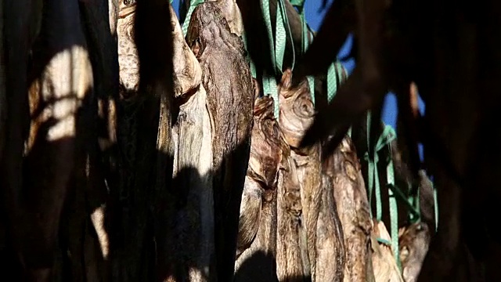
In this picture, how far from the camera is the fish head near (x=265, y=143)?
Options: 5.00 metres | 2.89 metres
2.89 metres
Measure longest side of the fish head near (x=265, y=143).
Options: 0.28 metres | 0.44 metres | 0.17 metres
0.17 metres
